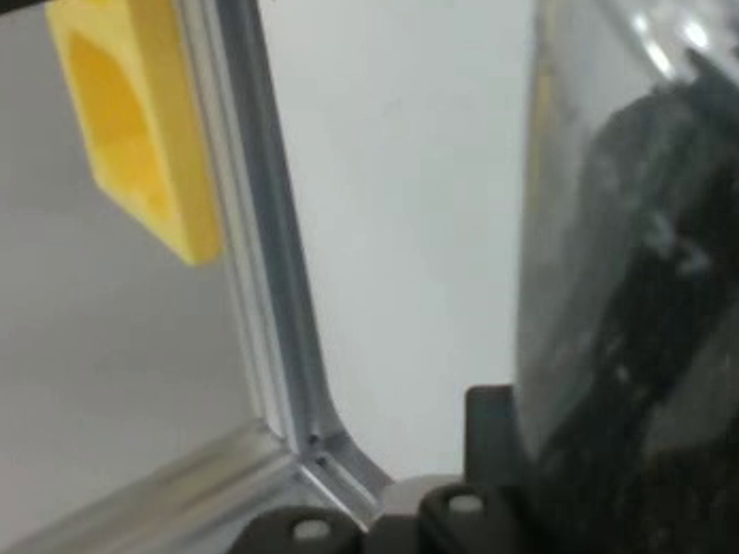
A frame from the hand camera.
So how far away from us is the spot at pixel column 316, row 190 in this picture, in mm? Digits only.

571

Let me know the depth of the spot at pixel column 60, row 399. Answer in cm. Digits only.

97.9

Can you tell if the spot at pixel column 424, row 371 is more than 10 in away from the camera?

Yes.

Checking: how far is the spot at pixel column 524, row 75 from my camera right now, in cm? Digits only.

40.8

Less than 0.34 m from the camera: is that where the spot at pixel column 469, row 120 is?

No.

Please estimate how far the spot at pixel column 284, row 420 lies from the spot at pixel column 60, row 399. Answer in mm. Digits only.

232

